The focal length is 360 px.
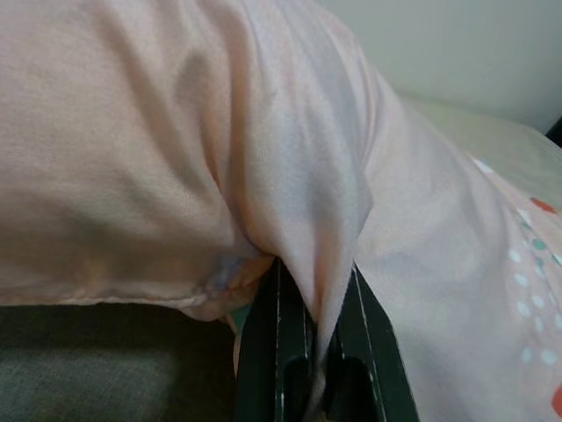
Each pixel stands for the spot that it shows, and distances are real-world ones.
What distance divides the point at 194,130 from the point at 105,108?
0.059 feet

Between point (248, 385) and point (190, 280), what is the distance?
40 mm

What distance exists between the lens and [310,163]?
7.3cm

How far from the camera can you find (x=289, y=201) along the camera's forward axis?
72 millimetres

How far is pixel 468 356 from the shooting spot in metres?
0.111

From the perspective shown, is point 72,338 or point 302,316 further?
point 72,338

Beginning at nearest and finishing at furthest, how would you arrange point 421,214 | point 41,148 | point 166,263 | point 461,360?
point 41,148 < point 166,263 < point 461,360 < point 421,214

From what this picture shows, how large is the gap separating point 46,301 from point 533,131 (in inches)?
44.89

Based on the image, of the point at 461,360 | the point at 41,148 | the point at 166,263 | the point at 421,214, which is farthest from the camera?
the point at 421,214

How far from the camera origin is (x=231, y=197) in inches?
3.09

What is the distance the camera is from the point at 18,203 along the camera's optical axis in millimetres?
69

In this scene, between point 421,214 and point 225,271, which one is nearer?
point 225,271

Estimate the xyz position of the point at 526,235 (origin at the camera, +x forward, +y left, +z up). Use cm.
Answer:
(19.1, -12.9, -1.5)

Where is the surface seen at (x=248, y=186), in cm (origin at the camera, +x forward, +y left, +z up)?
(7.3, 0.7, 0.4)

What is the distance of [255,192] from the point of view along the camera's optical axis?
0.239 feet

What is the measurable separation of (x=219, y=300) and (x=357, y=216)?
0.047 m

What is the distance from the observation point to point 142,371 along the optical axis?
0.482ft

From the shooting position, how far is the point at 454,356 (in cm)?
10.8

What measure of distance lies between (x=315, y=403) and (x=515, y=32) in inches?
41.46

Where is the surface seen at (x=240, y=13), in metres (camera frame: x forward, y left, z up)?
(0.075, 0.009, 0.041)

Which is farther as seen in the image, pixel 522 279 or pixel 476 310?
pixel 522 279

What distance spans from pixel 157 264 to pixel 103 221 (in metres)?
0.019

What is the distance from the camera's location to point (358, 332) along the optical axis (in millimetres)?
71
